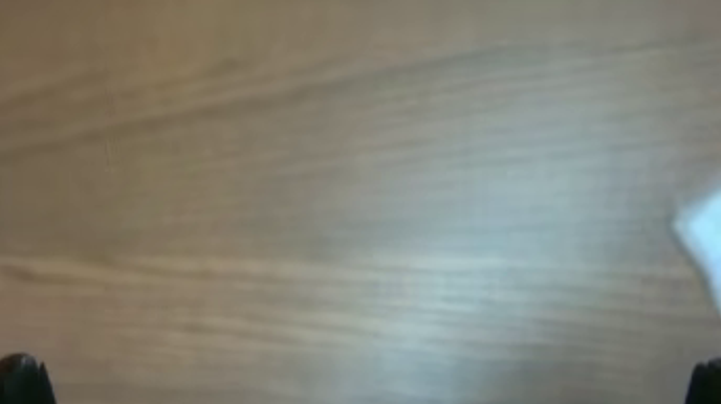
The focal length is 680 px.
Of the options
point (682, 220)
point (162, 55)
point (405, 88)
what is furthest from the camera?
point (162, 55)

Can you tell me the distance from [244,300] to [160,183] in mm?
89

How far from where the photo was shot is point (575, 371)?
13.59 inches

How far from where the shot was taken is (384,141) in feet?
1.25

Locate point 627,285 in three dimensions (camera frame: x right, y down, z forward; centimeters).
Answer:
(13.4, 4.2, 34.4)

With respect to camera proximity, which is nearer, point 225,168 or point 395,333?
point 395,333

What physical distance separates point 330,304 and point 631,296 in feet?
0.51

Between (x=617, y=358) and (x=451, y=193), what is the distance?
116mm

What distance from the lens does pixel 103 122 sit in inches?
16.76

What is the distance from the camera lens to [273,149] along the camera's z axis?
397 millimetres

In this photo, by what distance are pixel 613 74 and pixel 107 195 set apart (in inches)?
11.92

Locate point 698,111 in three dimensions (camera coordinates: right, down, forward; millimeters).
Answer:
(174, -46, 344)

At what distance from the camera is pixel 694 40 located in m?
0.35

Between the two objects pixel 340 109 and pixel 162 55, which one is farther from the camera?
pixel 162 55

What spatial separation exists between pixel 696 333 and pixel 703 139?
0.10 metres

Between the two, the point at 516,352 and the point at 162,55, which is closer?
the point at 516,352

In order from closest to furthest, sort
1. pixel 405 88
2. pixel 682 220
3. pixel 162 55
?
pixel 682 220 → pixel 405 88 → pixel 162 55

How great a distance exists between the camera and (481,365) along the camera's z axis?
0.36 metres

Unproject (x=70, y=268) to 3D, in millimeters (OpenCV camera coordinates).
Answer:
(-176, 40, 419)

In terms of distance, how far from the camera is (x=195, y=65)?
415mm

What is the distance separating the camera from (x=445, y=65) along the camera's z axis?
37.8 cm

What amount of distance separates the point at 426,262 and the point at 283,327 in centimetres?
8.7

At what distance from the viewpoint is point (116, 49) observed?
1.411 feet
